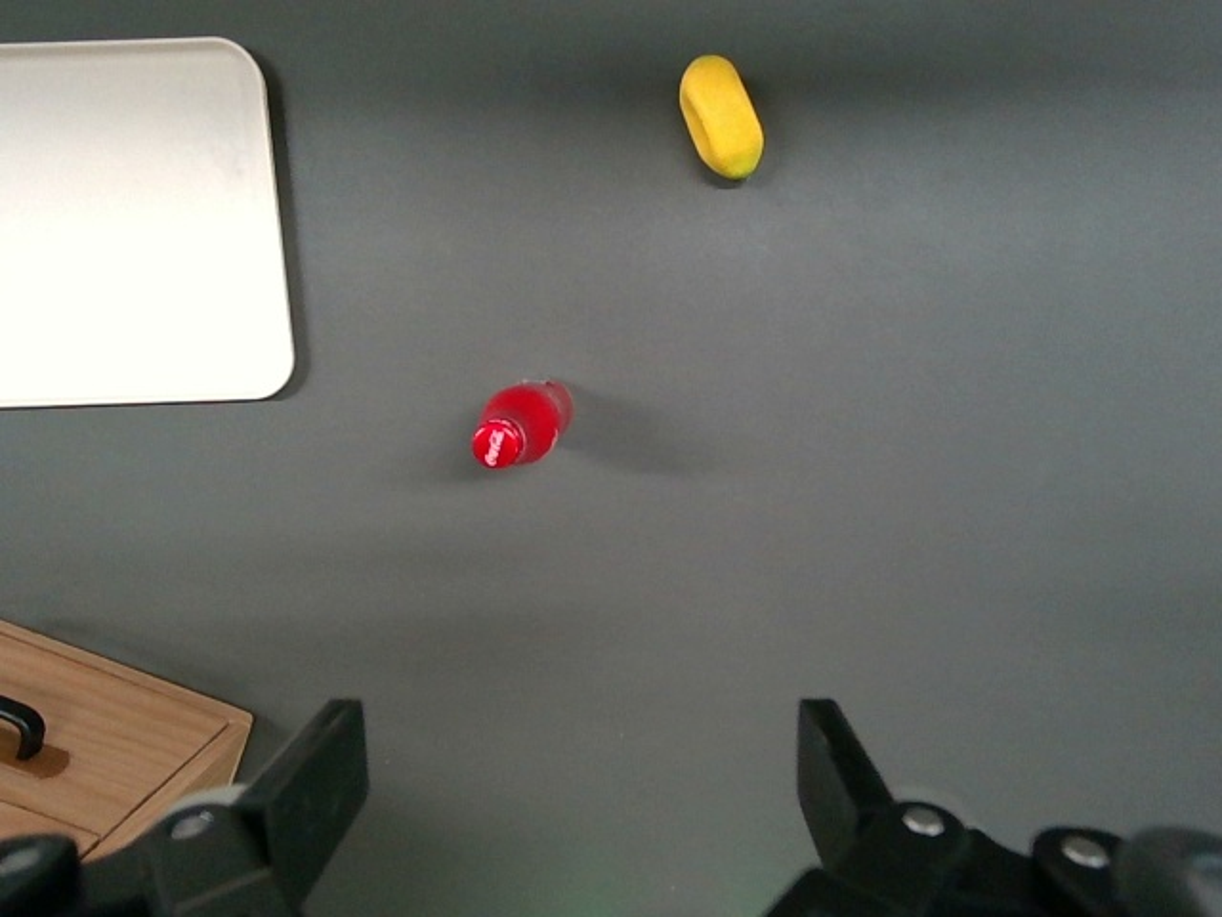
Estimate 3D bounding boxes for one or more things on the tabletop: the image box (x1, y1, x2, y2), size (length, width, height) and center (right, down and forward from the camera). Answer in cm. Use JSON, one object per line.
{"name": "red bottle", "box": [472, 380, 573, 470], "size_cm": [5.0, 4.1, 17.0], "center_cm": [-5.6, -3.0, 52.0]}

